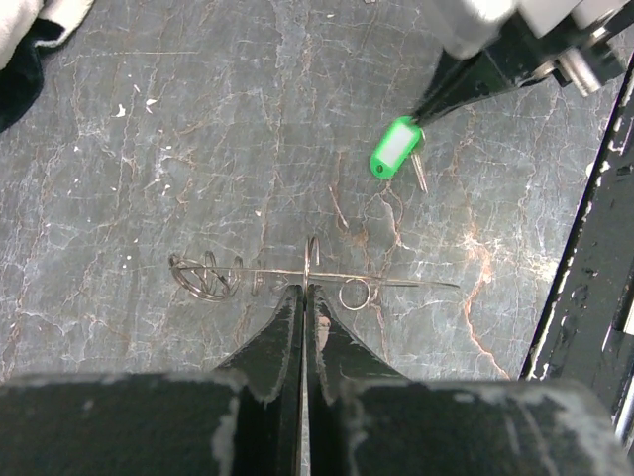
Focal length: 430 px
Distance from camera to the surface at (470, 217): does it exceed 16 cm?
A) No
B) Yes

B

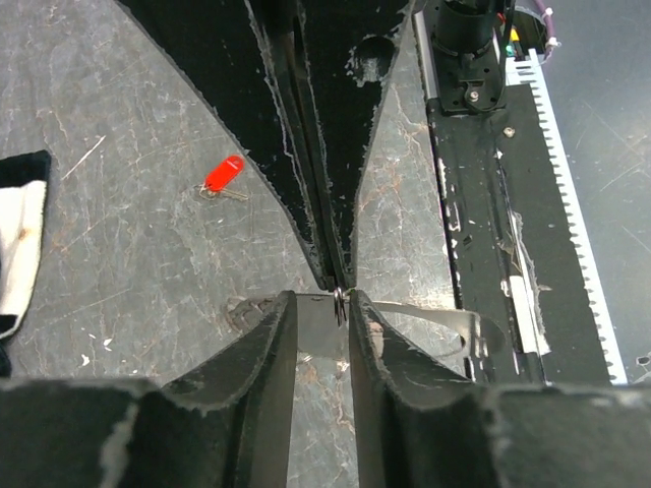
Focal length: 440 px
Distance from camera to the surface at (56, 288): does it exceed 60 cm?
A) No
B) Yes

A

